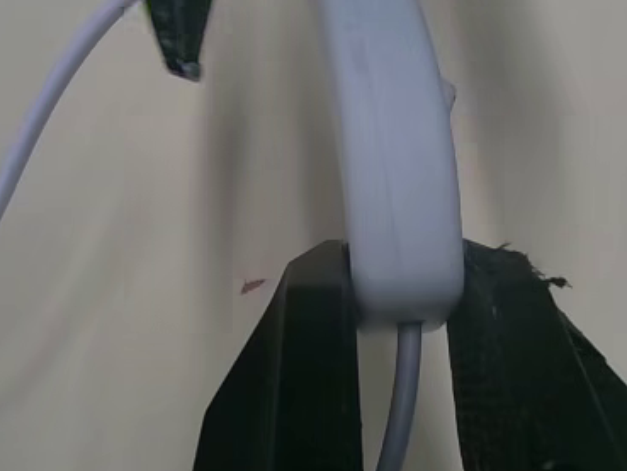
Please compute the straight-line distance between the surface at (478, 368) and the switch seen at (389, 147). (Unit: mm)
27
So how far away from us is the switch seen at (389, 147) in this picture (mm)?
78
The surface at (374, 244) or the surface at (551, 89), farther from camera?
surface at (551, 89)
